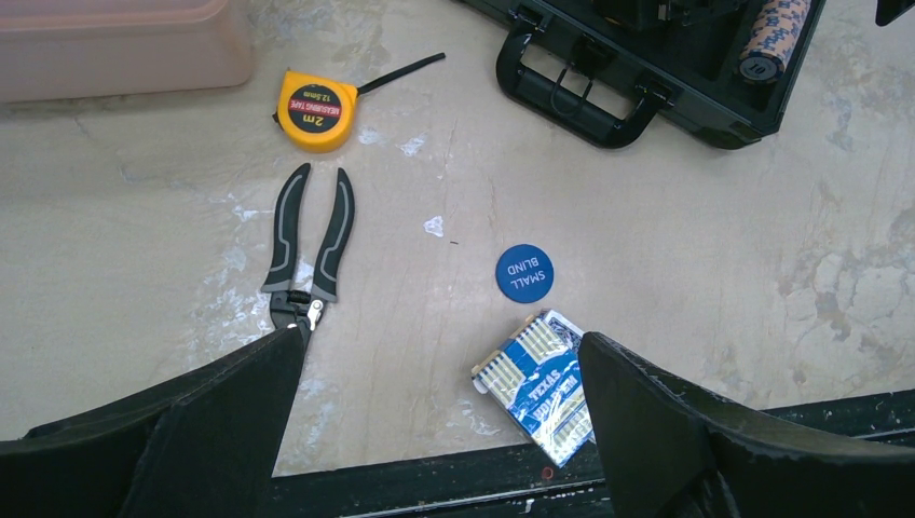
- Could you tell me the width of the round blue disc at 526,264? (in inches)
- 1.9 inches.
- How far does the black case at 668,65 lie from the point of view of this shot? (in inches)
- 14.8 inches.
